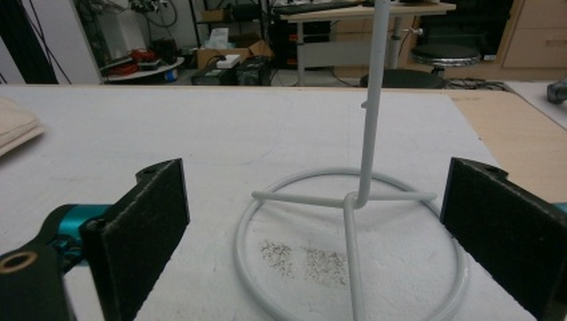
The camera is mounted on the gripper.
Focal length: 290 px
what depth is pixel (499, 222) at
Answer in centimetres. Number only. 7.6
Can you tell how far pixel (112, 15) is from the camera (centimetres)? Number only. 247.7
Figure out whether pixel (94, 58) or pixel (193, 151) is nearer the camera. pixel (193, 151)
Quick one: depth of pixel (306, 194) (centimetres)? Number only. 21.9
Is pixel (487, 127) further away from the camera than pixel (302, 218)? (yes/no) Yes.
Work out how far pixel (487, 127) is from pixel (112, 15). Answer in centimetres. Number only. 299.2
